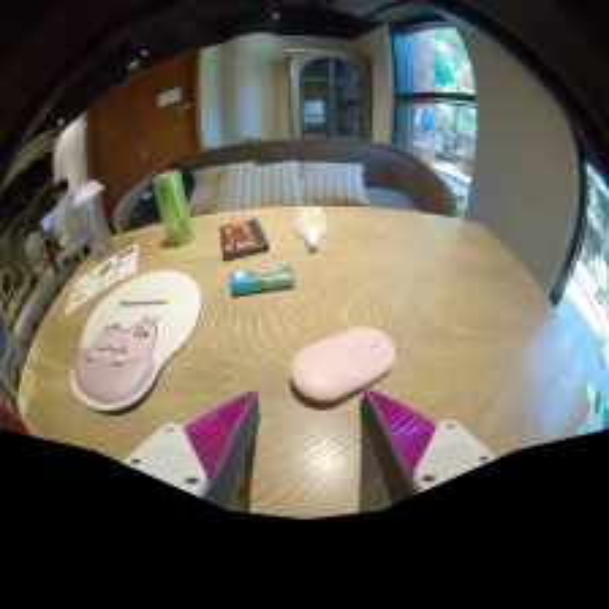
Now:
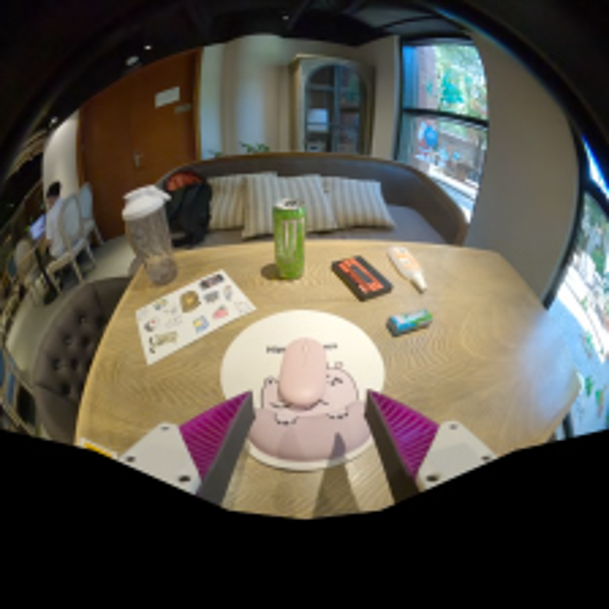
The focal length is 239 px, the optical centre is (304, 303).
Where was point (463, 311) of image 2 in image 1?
[372, 274]
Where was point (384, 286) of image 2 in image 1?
[258, 245]
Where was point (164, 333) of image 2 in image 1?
[80, 293]
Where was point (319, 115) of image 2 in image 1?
[315, 107]
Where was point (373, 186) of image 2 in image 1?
[354, 169]
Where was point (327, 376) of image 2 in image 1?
[139, 328]
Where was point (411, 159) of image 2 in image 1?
[411, 145]
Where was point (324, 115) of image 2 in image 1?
[321, 106]
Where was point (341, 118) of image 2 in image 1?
[339, 109]
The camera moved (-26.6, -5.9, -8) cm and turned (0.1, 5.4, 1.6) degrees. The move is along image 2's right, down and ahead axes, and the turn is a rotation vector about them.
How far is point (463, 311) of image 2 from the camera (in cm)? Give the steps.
Same point in image 1: (372, 274)
Lens distortion: too large to triangulate
Depth by eye ≈ 41.5 cm
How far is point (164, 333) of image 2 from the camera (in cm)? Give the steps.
Same point in image 1: (80, 293)
Lens distortion: too large to triangulate
Depth by eye ≈ 36.1 cm
